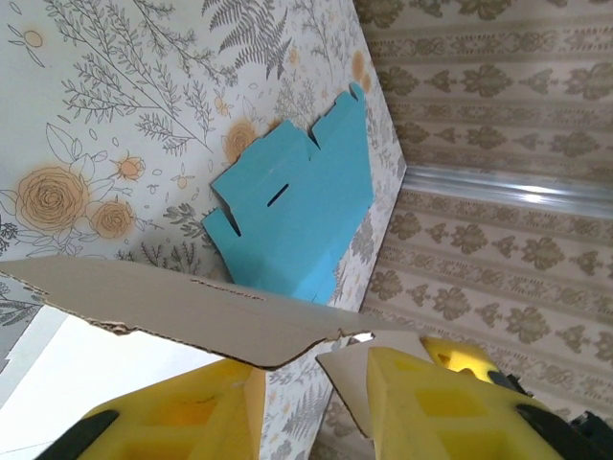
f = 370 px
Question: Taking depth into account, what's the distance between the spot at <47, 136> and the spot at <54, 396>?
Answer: 17.2 centimeters

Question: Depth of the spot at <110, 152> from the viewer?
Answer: 25.1 centimeters

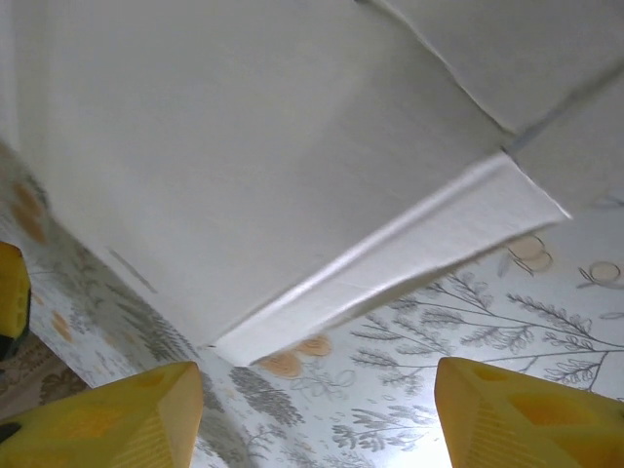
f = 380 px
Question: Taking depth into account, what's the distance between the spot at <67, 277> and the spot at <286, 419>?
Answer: 23.9 centimeters

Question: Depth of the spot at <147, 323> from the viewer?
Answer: 30.6 centimeters

